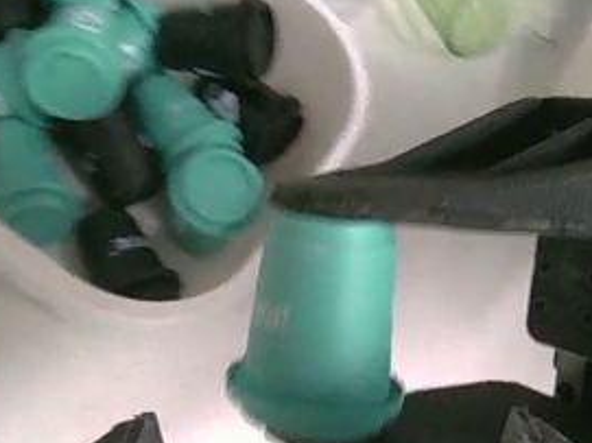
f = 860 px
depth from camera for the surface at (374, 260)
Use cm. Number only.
16.1

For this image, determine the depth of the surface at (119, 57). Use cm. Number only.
31.8

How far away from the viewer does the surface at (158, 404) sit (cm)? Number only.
32.4

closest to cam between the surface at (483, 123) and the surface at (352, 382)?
surface at (352, 382)

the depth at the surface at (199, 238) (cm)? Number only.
33.0

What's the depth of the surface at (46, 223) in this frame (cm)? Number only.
32.0

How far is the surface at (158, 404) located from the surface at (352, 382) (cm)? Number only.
18.0

